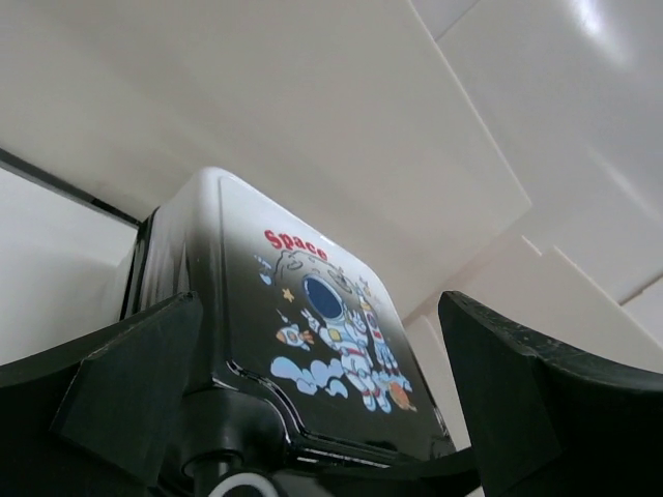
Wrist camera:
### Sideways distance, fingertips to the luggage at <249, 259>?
3 in to the left

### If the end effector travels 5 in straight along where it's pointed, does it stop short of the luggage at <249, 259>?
Yes

